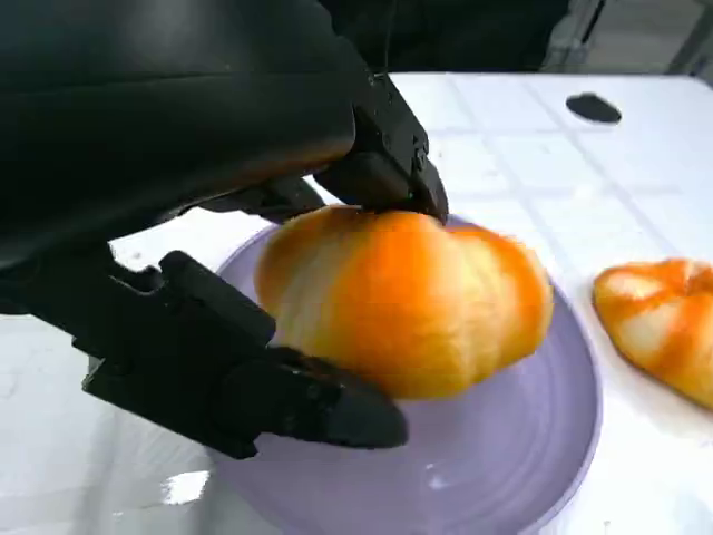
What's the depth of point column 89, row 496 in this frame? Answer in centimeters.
I'd say 17.7 centimeters.

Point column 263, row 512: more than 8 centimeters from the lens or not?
Yes

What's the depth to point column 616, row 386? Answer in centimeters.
It's about 23.6 centimeters away.

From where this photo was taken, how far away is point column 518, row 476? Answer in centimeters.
Depth: 19.1 centimeters.

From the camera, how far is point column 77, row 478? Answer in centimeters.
Around 18.1 centimeters.

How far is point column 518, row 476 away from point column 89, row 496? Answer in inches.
7.1 inches or so.

